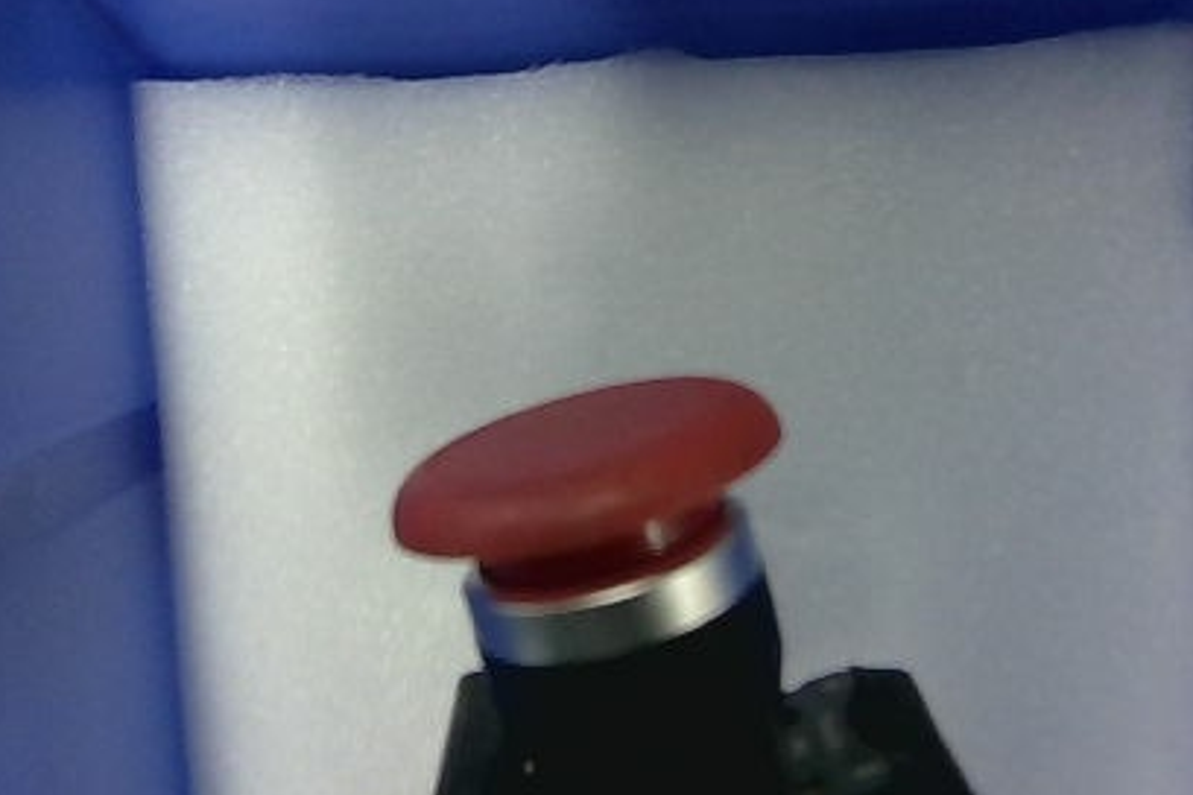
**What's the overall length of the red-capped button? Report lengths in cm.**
4.2cm.

